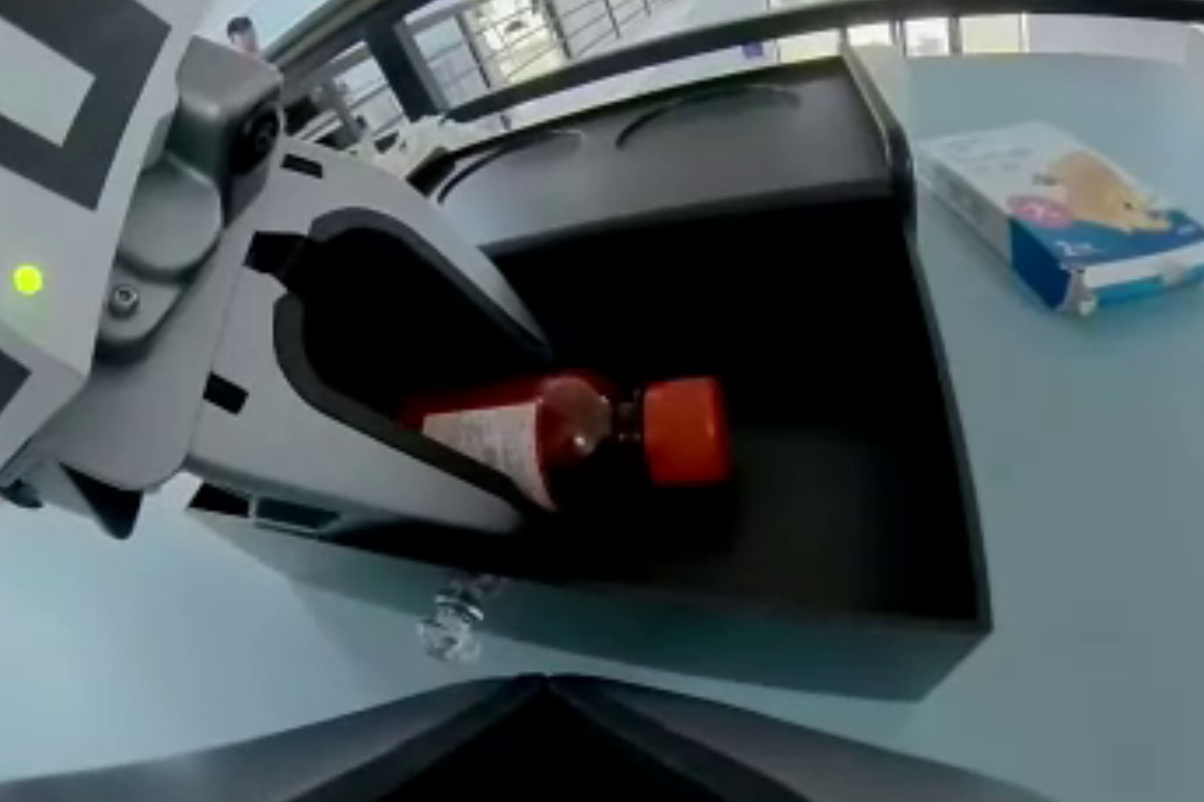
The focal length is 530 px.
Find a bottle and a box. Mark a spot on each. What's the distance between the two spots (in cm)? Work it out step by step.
Bottle: pixel (561, 436), depth ~ 14.7 cm
Box: pixel (1030, 201), depth ~ 17.6 cm
Offset across the image ~ 22.9 cm
Depth offset = 17.6 - 14.7 = 2.9 cm
Distance = sqrt(offset across the image**2 + depth offset**2) = sqrt(22.9**2 + 2.9**2) = 23.1 cm
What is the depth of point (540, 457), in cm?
14.4
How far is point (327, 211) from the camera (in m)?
0.133
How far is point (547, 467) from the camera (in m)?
0.146
